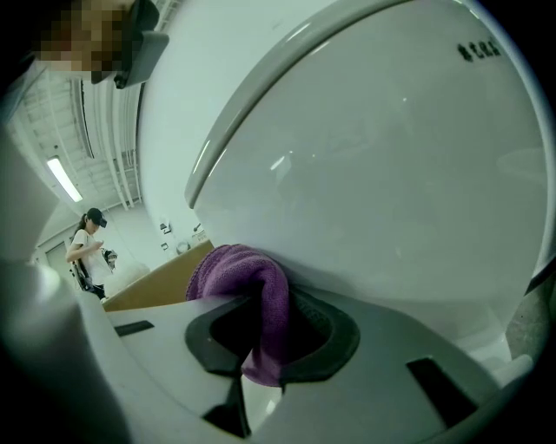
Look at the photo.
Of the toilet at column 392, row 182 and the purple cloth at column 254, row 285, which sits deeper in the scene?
The more distant is the purple cloth.
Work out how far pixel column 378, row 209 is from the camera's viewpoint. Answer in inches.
Roughly 2.1in from the viewpoint.
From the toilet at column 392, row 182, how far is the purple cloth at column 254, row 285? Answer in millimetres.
Best guess: 108mm.
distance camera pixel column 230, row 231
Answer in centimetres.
13.3cm from the camera.
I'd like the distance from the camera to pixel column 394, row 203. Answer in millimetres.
49mm.
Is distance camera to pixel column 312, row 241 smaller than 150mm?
Yes.
